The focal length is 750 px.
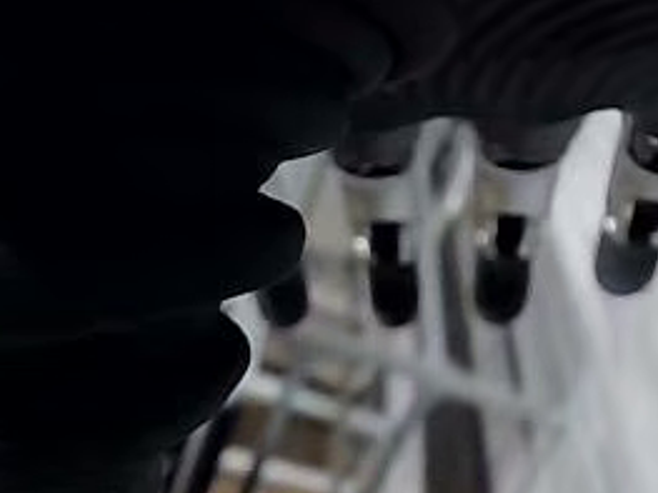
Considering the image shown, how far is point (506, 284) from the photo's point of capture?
17.8 cm

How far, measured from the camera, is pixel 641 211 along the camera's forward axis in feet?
0.494

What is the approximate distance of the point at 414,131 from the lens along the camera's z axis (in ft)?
0.416

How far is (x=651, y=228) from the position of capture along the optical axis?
0.157 meters

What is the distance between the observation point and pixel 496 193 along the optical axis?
14.9cm

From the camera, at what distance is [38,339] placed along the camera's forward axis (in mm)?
55

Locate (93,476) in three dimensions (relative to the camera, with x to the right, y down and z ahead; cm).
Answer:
(-1.8, 1.8, 5.8)

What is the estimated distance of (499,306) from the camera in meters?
0.186

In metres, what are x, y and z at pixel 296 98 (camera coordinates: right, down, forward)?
(-0.002, -0.011, 0.063)

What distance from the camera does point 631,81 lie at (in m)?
0.095

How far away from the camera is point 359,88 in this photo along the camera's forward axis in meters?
0.071

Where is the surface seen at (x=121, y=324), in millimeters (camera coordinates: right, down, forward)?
(-16, 6, 59)
